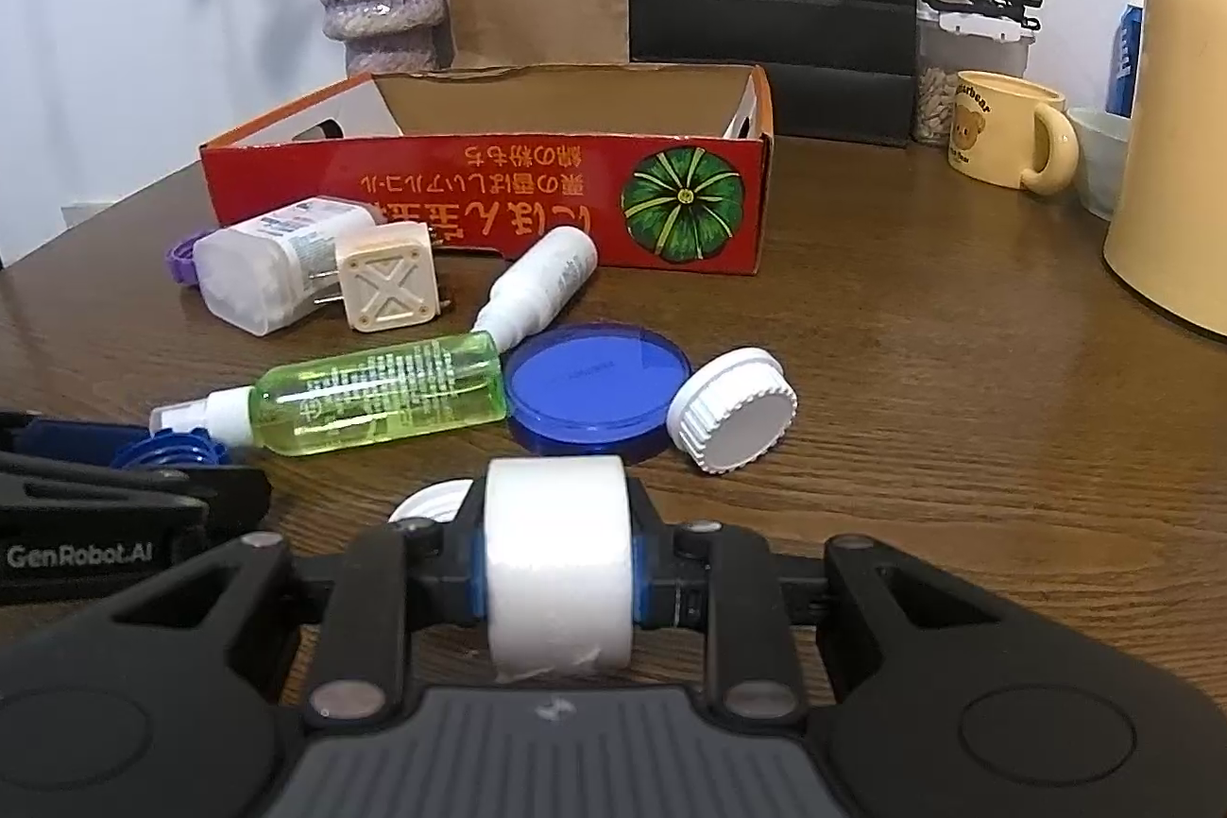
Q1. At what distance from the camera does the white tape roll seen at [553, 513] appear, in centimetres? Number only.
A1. 10.7

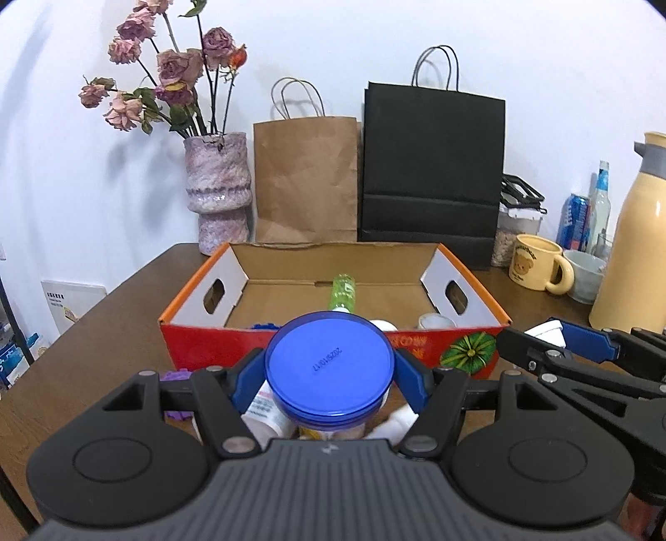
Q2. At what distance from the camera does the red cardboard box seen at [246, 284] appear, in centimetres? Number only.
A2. 48.3

